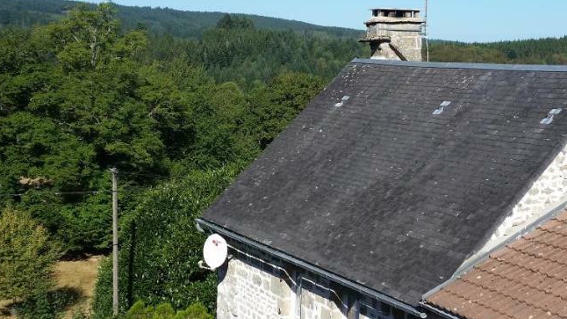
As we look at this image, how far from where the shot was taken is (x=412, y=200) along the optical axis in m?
11.7

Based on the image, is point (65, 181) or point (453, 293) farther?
point (65, 181)

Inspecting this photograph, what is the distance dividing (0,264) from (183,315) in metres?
12.6

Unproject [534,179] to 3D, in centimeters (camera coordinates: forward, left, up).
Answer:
(1024, -313, -25)

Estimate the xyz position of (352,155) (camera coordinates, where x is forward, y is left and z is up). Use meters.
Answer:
(13.93, -1.17, 0.06)

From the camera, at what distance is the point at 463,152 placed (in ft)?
39.0

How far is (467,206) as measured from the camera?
1078cm

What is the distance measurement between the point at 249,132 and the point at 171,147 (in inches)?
473

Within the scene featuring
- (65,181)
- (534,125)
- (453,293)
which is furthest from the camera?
(65,181)

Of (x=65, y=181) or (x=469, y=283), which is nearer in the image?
(x=469, y=283)

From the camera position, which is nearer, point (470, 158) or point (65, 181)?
point (470, 158)

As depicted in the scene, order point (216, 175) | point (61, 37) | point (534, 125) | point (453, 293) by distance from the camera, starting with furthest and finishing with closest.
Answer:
point (61, 37), point (216, 175), point (534, 125), point (453, 293)

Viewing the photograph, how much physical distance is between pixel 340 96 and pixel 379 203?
14.6 feet

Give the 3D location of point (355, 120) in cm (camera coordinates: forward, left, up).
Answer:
(1492, -132, 70)

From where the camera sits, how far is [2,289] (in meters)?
26.7

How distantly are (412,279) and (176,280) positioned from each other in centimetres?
1302

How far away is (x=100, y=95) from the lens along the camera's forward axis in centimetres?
3649

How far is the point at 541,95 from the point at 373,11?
23.7 feet

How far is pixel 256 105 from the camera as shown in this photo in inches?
2243

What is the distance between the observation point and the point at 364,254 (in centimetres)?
1134

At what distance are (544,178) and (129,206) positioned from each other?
2745 centimetres

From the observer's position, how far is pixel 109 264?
26035 millimetres

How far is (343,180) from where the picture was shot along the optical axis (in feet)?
44.0
